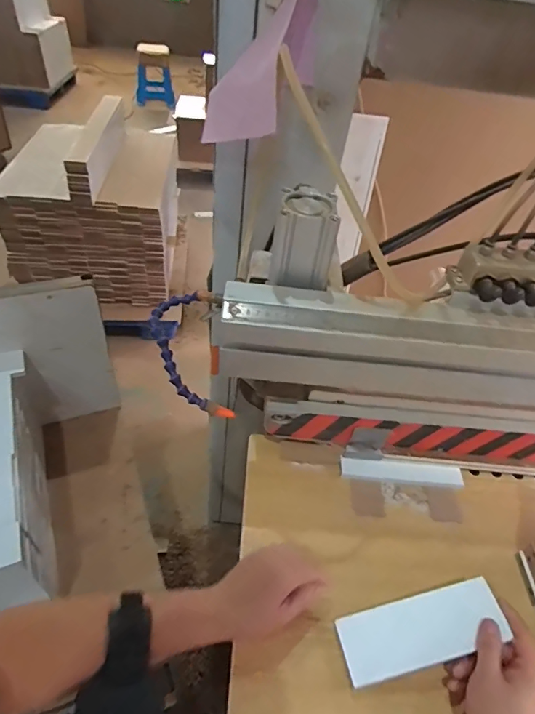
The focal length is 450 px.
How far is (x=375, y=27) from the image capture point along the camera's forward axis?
1.801 feet

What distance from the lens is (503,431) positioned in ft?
1.911

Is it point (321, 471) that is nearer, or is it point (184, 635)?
point (184, 635)

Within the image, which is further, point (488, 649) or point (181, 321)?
point (181, 321)

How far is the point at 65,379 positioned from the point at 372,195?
128.4cm

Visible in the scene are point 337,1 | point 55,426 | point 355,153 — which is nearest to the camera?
point 337,1

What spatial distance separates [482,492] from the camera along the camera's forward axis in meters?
0.616

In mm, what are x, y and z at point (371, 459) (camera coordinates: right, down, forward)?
(143, 142, 619)

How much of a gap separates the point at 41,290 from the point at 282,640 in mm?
695

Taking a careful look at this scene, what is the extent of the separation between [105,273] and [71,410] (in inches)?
40.25

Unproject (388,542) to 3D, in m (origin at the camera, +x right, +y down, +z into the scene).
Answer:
(0.150, 0.230, 0.556)

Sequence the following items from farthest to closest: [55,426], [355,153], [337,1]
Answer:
[355,153], [55,426], [337,1]

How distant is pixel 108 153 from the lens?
168.3cm

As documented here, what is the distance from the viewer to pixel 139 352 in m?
1.962

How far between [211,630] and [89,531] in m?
0.598

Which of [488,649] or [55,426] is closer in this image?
[488,649]

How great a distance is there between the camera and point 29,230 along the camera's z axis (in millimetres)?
1735

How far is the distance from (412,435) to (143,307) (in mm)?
1657

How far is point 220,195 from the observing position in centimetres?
71.9

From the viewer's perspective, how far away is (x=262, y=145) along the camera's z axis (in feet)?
2.073

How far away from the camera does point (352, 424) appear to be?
1.918 feet

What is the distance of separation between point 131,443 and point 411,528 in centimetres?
142.5

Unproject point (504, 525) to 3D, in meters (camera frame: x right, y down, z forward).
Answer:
(0.308, 0.219, 0.584)
